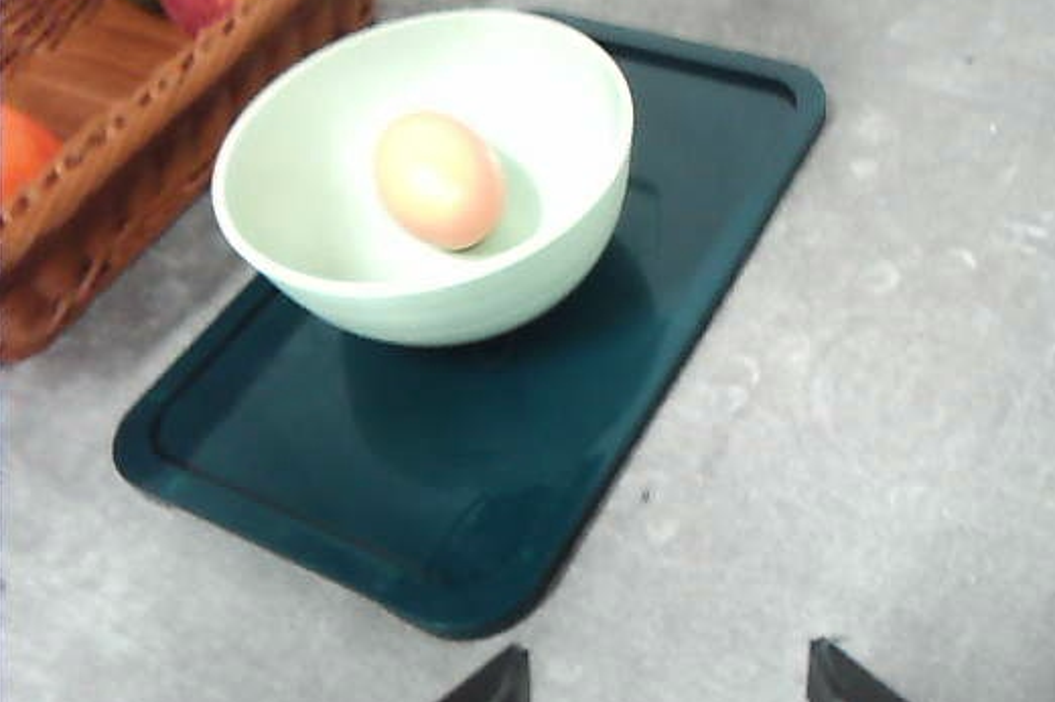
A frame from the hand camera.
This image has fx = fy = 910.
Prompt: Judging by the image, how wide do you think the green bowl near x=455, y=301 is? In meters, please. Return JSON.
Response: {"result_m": 0.126}

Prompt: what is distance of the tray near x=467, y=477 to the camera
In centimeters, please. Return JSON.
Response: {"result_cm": 29.1}

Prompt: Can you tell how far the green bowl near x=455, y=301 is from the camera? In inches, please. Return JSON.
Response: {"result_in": 10.5}

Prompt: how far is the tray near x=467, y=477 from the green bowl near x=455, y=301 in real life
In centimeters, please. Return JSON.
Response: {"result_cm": 5.7}

